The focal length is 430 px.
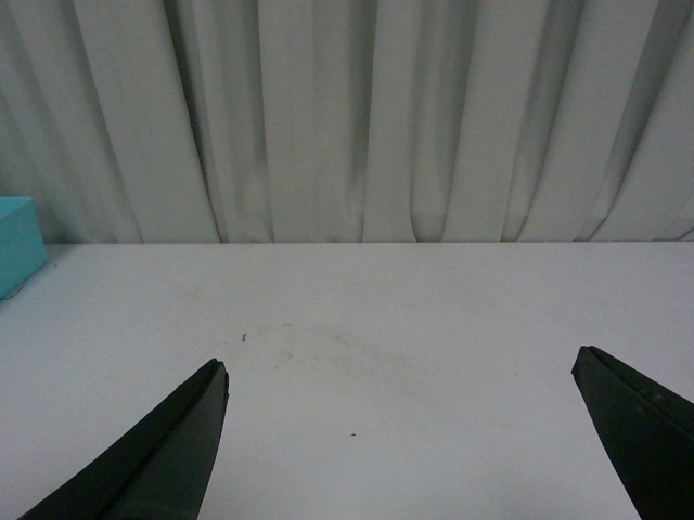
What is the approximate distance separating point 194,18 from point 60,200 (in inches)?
13.28

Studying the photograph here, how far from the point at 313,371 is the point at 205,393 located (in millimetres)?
385

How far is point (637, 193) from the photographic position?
0.614 meters

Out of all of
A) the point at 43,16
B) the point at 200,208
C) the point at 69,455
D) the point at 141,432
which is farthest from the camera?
the point at 200,208

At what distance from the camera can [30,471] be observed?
1.189ft

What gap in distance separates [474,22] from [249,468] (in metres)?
0.541

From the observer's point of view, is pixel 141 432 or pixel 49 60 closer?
pixel 141 432

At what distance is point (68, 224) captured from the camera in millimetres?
653

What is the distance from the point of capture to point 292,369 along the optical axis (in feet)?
1.517

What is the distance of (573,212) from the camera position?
0.629 meters

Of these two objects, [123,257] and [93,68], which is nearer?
[93,68]

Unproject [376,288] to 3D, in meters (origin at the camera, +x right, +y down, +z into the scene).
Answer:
(0.041, 0.033, 0.602)

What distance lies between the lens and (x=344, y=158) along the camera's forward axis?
593mm

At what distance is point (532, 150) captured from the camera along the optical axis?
1.959 ft

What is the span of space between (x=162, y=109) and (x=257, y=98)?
12.4 centimetres

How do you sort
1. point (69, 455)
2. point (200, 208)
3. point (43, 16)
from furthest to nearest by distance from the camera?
point (200, 208) > point (43, 16) > point (69, 455)

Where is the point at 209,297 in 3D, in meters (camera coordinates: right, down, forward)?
(-0.185, 0.043, 0.581)

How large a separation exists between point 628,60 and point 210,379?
0.621 metres

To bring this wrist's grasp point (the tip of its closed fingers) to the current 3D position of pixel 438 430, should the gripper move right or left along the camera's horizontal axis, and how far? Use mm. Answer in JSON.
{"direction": "right", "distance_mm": 76}

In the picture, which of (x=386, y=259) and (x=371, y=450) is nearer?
(x=371, y=450)

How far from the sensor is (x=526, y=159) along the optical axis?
603mm

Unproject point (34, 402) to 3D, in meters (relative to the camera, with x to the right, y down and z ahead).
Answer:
(-0.313, 0.137, 0.426)

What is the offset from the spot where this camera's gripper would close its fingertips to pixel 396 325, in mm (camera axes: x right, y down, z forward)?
(52, 51, 426)

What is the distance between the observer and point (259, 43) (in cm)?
51.9

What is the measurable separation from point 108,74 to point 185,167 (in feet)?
0.459

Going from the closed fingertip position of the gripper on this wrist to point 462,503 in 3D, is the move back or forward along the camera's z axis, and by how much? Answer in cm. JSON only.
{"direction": "forward", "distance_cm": 23.4}

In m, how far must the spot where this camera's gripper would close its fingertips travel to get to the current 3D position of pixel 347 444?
0.313
